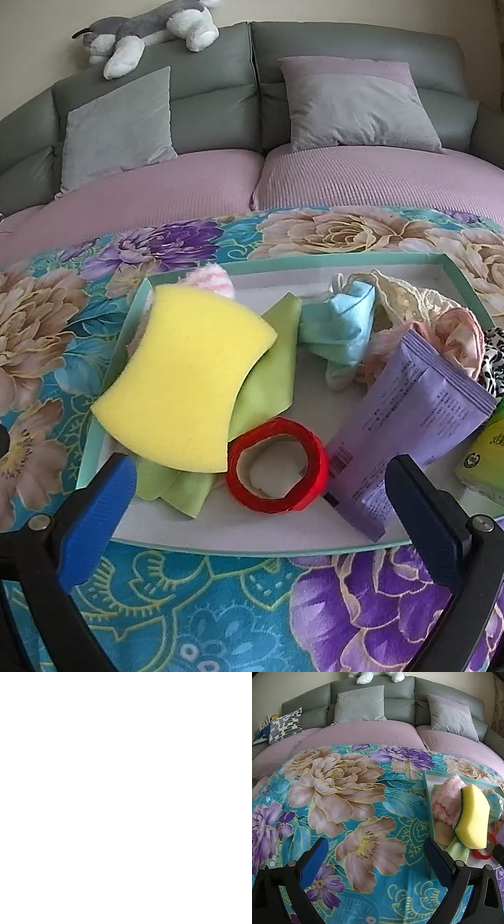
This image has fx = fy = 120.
Seen from the camera, of the floral blanket seen at (337, 792) and the tray seen at (427, 792) the further one is the floral blanket.
Seen from the camera, of pixel (367, 866) and the pink fluffy cloth seen at (445, 796) the further one is the pink fluffy cloth seen at (445, 796).
Seen from the camera, of pixel (439, 818) and pixel (473, 831) the further one is pixel (439, 818).
Seen from the camera, of pixel (474, 830) and pixel (434, 739) the further one is pixel (434, 739).
Seen from the camera, of pixel (461, 831) and pixel (436, 802) the further one is pixel (436, 802).
